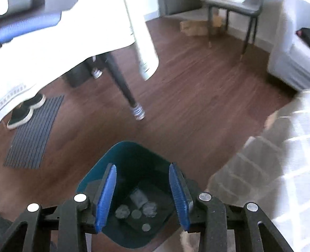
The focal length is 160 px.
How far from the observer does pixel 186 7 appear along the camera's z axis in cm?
197.2

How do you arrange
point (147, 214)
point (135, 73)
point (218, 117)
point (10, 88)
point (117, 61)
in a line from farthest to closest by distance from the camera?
point (117, 61) > point (135, 73) > point (218, 117) > point (147, 214) > point (10, 88)

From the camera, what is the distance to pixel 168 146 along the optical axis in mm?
721

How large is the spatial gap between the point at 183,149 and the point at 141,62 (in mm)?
405

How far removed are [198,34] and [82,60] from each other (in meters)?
1.362

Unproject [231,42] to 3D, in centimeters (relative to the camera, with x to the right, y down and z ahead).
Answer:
(75.0, -79.2, 128.8)

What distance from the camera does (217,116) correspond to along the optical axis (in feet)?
2.609

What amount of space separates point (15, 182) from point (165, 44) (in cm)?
154.4

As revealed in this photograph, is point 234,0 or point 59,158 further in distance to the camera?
point 234,0

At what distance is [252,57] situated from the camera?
1115 mm

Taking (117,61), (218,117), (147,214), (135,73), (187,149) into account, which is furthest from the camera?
(117,61)

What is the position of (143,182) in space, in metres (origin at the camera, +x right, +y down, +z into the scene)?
(-0.044, 0.223, 0.619)

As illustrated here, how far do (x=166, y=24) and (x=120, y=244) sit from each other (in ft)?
6.598

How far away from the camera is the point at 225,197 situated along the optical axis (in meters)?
0.279

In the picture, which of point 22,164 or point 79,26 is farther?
point 22,164

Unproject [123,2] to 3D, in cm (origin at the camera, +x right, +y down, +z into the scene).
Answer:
(-7.8, -33.4, 34.2)

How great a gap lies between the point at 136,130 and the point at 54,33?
0.577 m

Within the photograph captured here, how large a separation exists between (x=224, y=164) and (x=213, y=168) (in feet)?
0.182

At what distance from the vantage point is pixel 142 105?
2.919 feet

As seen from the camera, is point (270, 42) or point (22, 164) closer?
point (22, 164)

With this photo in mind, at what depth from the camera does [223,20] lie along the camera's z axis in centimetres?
128.3

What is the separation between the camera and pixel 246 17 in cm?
110.9

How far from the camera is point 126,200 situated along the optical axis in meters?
0.574
